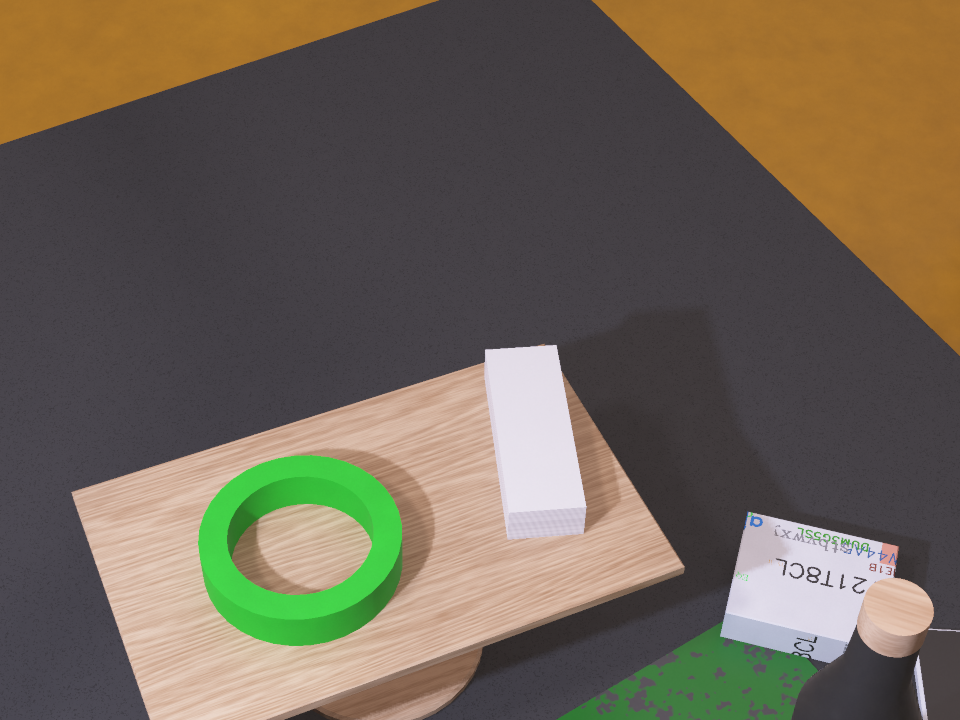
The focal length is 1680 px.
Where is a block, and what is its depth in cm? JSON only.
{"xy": [534, 443], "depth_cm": 91.9}
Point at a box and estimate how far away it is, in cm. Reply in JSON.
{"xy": [801, 586], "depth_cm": 98.4}
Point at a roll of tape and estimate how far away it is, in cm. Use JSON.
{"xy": [311, 609], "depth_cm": 84.4}
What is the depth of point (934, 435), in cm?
109.9
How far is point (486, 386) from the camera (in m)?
0.97
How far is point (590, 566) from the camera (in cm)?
89.3
